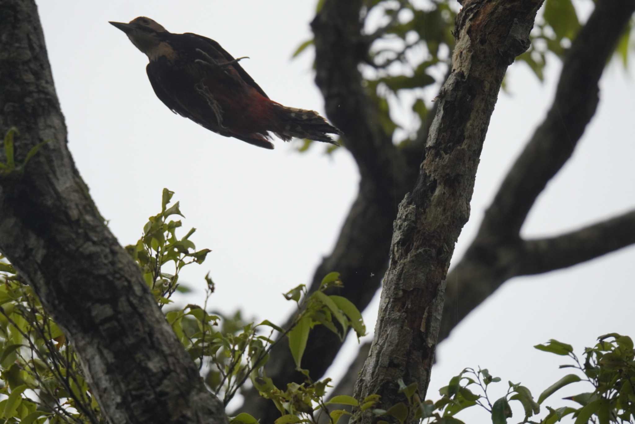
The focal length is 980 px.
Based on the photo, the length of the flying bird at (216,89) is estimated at 271 millimeters.
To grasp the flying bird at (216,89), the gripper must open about 81 millimeters.
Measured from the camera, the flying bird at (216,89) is 1052 millimeters away.
